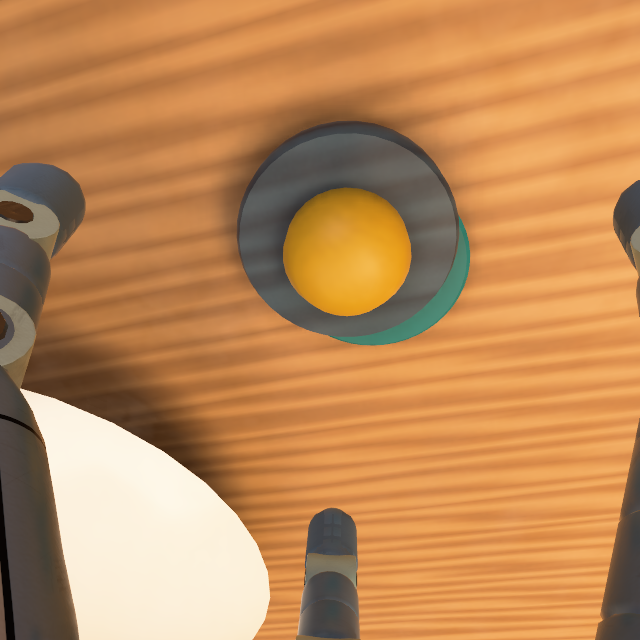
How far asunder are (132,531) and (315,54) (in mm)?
242

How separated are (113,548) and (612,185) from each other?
0.993ft

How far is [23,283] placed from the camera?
0.266 ft

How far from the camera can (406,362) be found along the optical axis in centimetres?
26.1

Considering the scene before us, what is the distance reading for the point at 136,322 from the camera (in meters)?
0.256

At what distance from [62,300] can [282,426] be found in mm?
143

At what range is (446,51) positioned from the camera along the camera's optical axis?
0.599 feet

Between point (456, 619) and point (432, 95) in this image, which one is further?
point (456, 619)

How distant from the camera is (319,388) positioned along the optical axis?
274 mm

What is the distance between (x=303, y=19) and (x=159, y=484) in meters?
0.214

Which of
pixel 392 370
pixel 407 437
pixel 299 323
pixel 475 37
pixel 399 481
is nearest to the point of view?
pixel 475 37

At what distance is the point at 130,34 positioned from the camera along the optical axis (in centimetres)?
18.5

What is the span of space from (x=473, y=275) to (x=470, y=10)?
111mm

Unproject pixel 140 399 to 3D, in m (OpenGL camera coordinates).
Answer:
(-0.109, -0.048, -0.286)

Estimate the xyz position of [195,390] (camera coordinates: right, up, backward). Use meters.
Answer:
(-0.074, -0.042, -0.280)

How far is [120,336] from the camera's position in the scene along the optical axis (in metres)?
0.262

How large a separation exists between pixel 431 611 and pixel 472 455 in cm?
18.6

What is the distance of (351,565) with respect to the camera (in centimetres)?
15.3

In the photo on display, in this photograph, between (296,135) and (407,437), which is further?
(407,437)

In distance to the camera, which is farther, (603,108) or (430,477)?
(430,477)

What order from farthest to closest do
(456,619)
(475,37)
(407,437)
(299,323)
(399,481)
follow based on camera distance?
(456,619)
(399,481)
(407,437)
(299,323)
(475,37)

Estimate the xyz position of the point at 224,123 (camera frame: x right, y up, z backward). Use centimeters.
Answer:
(-4.1, 8.4, -20.1)

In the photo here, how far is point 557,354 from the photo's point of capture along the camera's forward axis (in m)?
0.253
